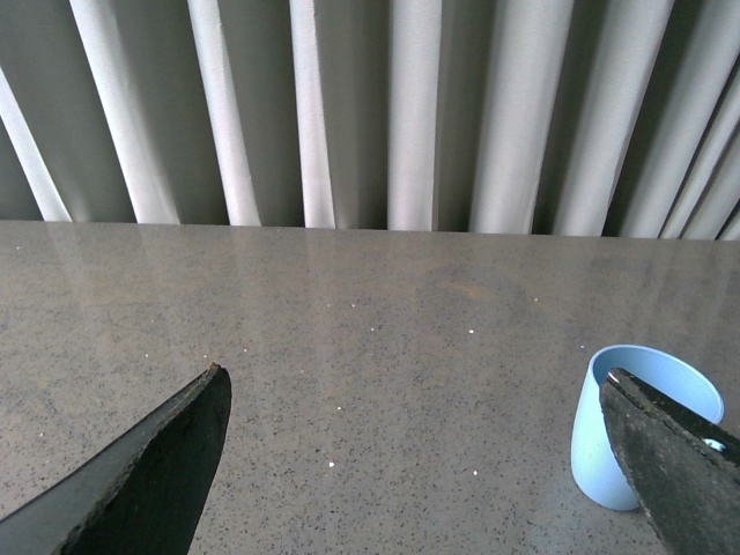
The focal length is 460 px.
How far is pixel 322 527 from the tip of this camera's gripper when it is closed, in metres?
0.268

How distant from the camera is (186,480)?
8.1cm

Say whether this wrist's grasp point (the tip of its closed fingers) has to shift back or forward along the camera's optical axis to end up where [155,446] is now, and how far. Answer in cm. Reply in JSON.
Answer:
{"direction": "back", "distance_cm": 2.9}

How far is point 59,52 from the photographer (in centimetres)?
61.4

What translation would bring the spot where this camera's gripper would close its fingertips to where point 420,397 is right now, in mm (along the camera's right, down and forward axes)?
(38, 83, 323)

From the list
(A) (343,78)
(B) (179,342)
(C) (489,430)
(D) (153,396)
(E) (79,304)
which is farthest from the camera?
(A) (343,78)

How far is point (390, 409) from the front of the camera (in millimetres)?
411

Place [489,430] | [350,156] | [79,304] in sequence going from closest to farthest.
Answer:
[489,430] → [79,304] → [350,156]

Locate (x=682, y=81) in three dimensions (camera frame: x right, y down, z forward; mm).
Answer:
(403, -260, 588)

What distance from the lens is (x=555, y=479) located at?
1.161 feet

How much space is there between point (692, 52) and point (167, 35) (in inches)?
26.28

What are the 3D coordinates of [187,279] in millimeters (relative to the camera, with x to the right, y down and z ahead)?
(-235, -6, 596)

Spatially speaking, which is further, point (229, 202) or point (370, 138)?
point (229, 202)

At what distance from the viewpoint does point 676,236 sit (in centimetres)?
70.6

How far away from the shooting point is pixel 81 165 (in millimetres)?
702

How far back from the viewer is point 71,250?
66.2 cm

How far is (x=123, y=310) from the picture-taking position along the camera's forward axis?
1.757ft

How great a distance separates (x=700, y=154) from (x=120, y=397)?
0.769 meters

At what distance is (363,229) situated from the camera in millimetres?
723

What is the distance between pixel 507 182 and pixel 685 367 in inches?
16.16

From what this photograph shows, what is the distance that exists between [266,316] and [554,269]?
0.384m

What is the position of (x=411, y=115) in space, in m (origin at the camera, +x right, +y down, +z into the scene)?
(0.056, -0.228, 0.620)

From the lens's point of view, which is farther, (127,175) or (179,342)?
(127,175)

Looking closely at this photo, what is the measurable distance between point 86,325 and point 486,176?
0.556m

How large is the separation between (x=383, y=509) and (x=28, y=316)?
1.525 ft

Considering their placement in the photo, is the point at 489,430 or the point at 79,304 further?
the point at 79,304

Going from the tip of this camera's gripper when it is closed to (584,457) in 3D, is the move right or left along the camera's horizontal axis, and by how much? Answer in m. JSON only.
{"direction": "right", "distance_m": 0.144}
